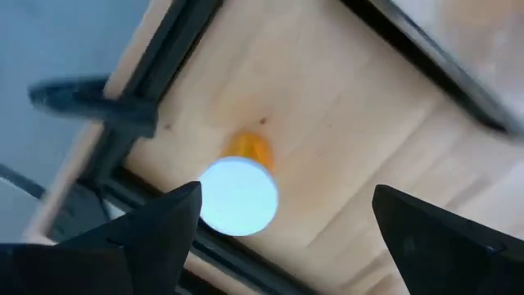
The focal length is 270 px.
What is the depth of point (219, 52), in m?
0.180
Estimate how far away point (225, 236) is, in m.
0.224
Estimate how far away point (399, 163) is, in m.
0.203
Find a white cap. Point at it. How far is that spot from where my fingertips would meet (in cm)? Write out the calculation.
Where the fingertips would meet: pixel (289, 196), depth ≈ 11.0 cm
White cap: pixel (239, 187), depth ≈ 13.9 cm
Forward = object depth - fingertip depth = 13.9 - 11.0 = 2.9 cm
Right of the fingertips ≈ -2.3 cm
Down from the fingertips ≈ 0.0 cm
Distance = √(forward² + right² + down²) = √(2.9² + (-2.3)² + 0.0²) = 3.7 cm
